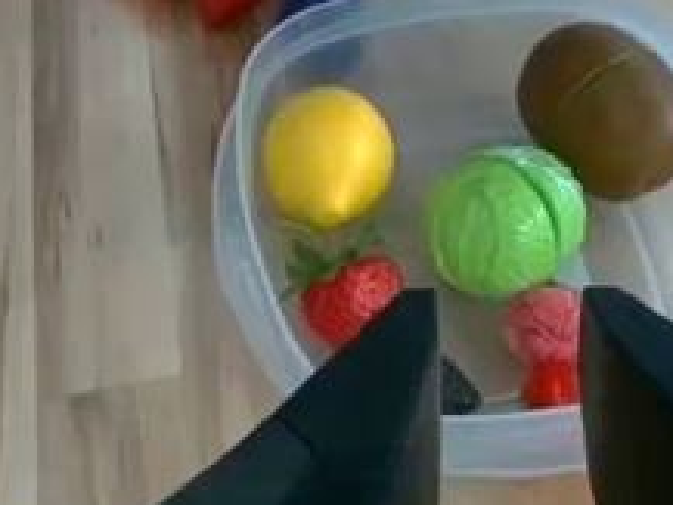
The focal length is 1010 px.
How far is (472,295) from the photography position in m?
0.33

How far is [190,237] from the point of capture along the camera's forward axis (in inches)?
13.79

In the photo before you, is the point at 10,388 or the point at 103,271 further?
the point at 103,271

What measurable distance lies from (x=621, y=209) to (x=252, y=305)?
13.6 cm

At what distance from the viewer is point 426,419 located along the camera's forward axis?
84mm

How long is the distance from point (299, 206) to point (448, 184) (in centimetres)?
4.7

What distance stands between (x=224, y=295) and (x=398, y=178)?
74 millimetres

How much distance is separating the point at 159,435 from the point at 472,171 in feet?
0.41

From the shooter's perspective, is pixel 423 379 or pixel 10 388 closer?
pixel 423 379

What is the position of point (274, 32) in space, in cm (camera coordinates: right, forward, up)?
(-2.3, 37.8, 8.3)

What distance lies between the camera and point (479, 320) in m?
0.33

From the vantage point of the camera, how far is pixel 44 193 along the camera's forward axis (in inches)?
14.21

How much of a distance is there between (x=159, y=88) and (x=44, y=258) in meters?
0.08

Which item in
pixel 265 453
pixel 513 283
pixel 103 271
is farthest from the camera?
pixel 103 271

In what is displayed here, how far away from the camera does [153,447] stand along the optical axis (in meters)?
0.31

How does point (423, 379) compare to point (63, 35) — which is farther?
point (63, 35)

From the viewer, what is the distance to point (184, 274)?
342 millimetres

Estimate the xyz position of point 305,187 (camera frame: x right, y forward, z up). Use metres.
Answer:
(-0.009, 0.313, 0.021)

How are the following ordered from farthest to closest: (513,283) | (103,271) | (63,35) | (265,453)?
(63,35) → (103,271) → (513,283) → (265,453)

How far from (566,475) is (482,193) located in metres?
0.09

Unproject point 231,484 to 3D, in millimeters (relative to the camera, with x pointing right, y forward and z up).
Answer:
(-7, 67, -15)

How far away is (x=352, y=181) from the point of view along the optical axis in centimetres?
31.1

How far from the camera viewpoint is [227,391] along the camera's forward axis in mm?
319
